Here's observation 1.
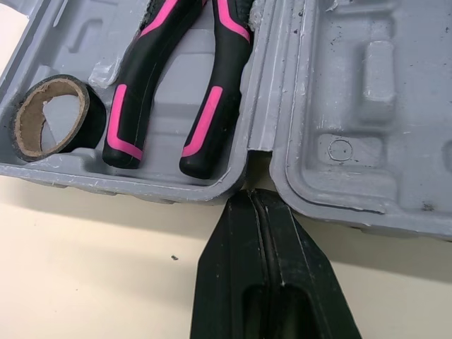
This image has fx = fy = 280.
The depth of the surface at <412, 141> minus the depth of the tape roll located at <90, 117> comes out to -0.9 inches.
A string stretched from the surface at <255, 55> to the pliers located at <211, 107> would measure 1.0 inches.
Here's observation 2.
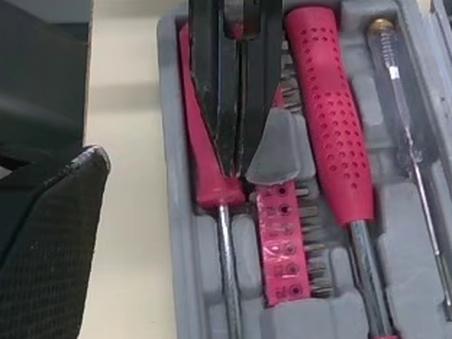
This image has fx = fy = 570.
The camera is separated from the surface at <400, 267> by 8.2 inches.
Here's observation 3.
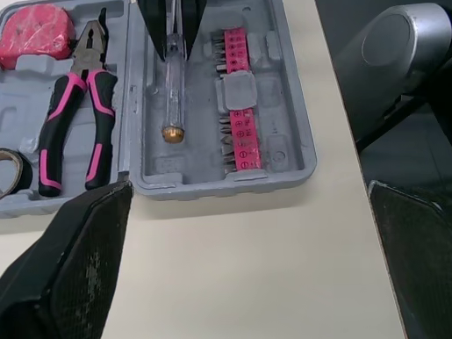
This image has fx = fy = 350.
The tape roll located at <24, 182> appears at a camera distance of 9.2 inches.
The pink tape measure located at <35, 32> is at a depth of 10.9 inches.
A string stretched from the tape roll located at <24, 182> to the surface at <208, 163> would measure 5.0 inches.
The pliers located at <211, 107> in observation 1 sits 3.7 inches from the camera.
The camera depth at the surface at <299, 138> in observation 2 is 8.9 inches.
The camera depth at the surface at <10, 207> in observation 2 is 2.8 inches.
